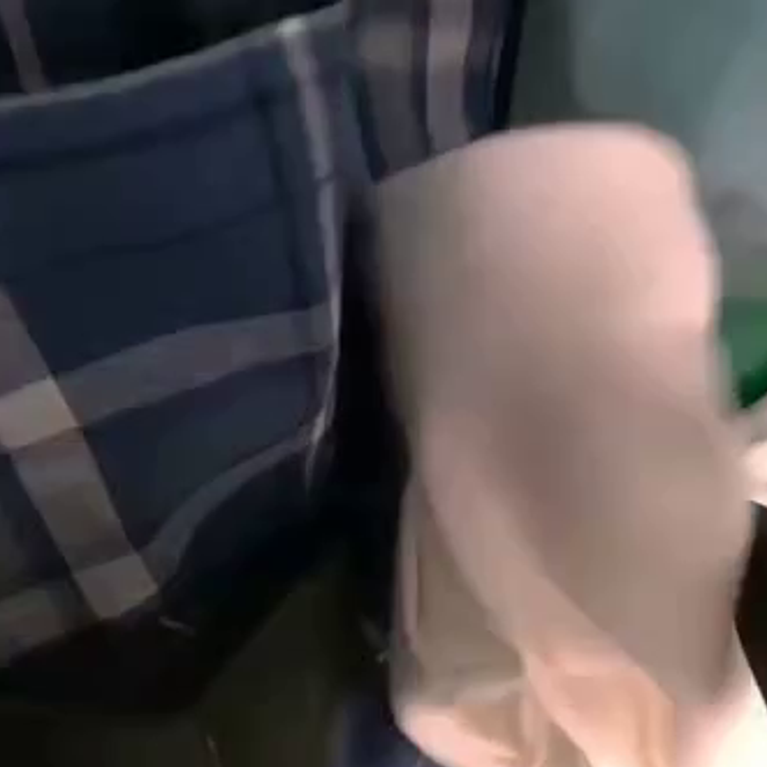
To place the plaid shirt at pixel (45, 253) at the small white garment at pixel (571, 670), the robot would have to move it horizontally to the right in the image.
Sliding the plaid shirt at pixel (45, 253) over to the small white garment at pixel (571, 670) would move it in the image in this vertical direction: down.
Pushing the small white garment at pixel (571, 670) to the plaid shirt at pixel (45, 253) moves it, in depth from the camera, closer
